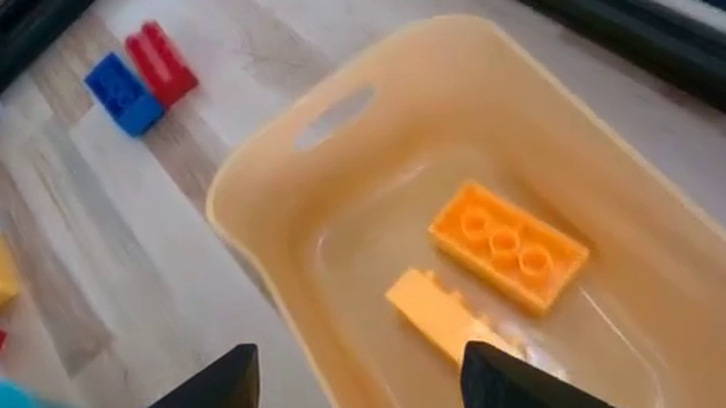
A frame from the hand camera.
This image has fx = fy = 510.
Suppose the image were accidentally flipped left-to-right. On which side of centre would the blue block at (135, 109) then be, right or left?

right

If this photo were rotated 180 degrees, would the orange bin at (671, 331) end up left of centre?

yes

Which way should the red block at (162, 66) slide to get farther from the centre of the photo, left or right?

left

If the image gets a direction arrow showing which way the blue block at (135, 109) must move to reach the gripper, does it point left or right?

right

Would a gripper entering from the right border of the photo reach the orange bin at (671, 331) sooner than one entering from the left border?

yes

Of the gripper's left or right sides in the wrist camera view, which one lacks the red block at (162, 66)?

right

